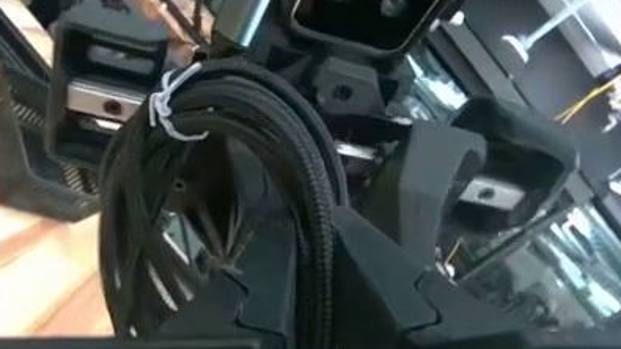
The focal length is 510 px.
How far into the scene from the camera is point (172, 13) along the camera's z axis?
1.62 meters

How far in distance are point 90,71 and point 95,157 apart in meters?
0.03

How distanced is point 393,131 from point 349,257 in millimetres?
111

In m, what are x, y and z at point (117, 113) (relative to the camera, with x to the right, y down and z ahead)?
(-0.065, -0.020, 0.166)

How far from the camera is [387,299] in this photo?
0.228ft

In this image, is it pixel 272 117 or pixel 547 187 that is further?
pixel 547 187

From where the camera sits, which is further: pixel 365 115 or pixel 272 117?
pixel 365 115

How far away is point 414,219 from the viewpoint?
0.536 feet

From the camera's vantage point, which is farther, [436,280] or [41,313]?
[41,313]

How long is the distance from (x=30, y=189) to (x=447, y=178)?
37.4 cm

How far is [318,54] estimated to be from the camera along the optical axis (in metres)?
0.18

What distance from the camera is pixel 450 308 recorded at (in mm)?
68

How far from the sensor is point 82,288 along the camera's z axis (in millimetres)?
450

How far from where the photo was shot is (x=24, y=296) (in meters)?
0.39

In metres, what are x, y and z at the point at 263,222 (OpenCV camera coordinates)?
(-0.009, 0.009, 0.098)

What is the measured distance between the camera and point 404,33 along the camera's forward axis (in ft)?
0.60

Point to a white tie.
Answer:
[164,107]

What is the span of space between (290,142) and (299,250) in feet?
0.07
